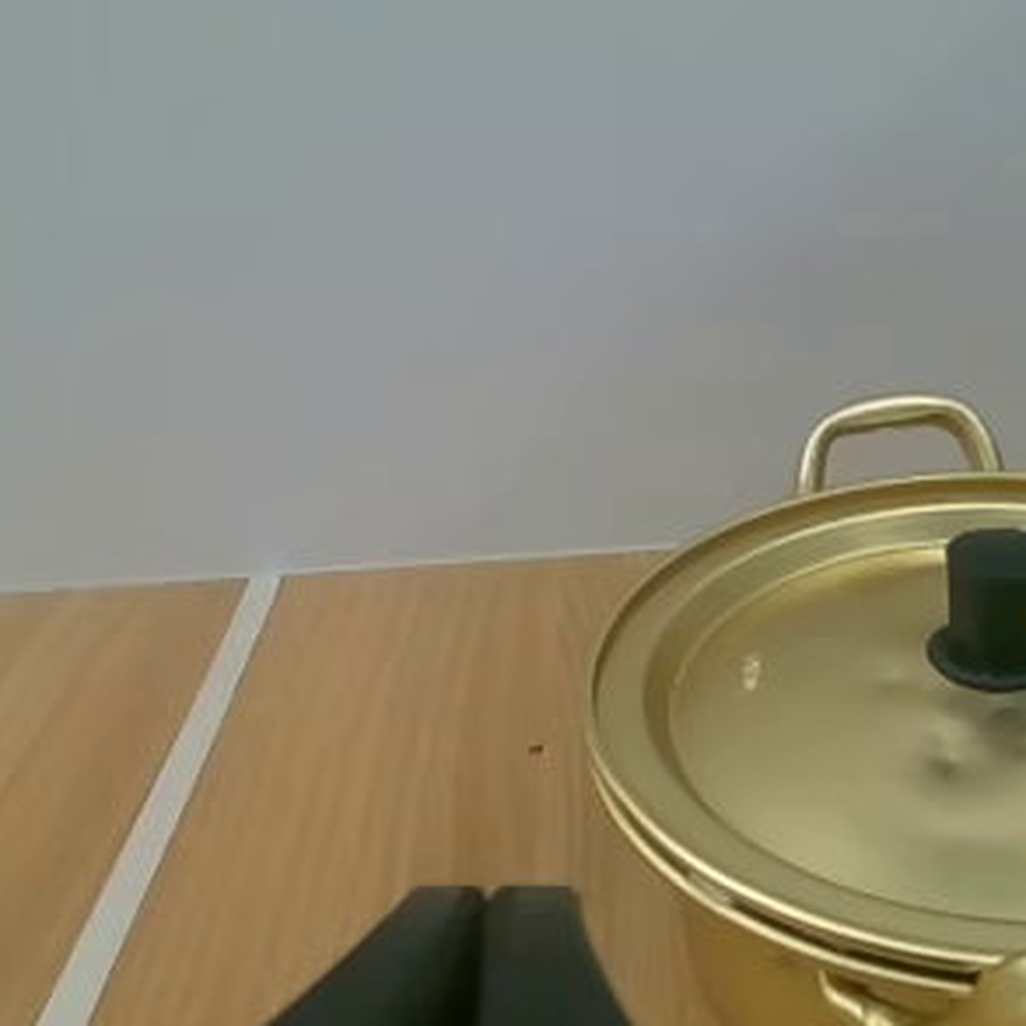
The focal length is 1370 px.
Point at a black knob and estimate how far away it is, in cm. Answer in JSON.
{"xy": [999, 642], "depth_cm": 26.1}
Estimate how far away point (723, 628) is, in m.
0.310
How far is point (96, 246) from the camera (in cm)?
42.8
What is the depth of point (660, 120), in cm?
41.0
